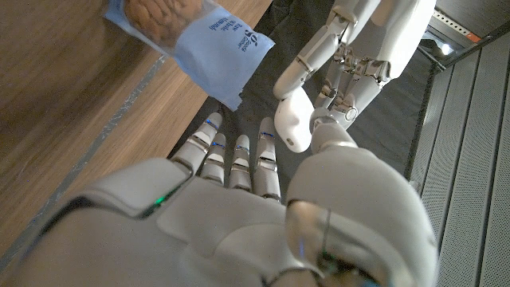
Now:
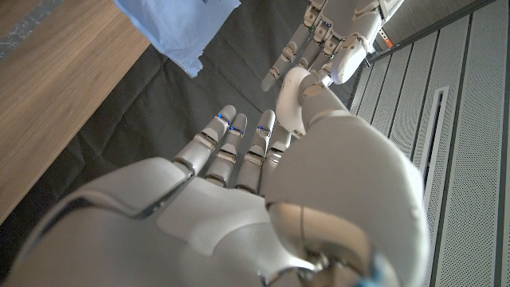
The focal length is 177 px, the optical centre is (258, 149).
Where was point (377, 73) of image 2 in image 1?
[461, 76]
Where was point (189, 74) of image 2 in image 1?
[231, 109]
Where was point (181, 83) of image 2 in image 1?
[234, 118]
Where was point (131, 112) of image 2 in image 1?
hidden
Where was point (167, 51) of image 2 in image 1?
[215, 94]
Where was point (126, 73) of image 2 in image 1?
[194, 117]
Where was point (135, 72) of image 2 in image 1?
[200, 115]
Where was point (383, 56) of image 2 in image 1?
[467, 54]
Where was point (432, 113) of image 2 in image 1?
out of view
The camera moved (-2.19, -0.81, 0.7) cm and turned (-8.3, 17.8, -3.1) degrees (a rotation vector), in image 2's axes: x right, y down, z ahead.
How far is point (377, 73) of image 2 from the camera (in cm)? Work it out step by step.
In image 1: (461, 76)
Lens distortion: small, but non-square pixels can throw off triangulation
Depth by eye ≈ 209.2 cm
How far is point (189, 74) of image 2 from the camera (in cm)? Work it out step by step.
In image 1: (231, 109)
Lens distortion: small, but non-square pixels can throw off triangulation
Depth by eye ≈ 17.1 cm
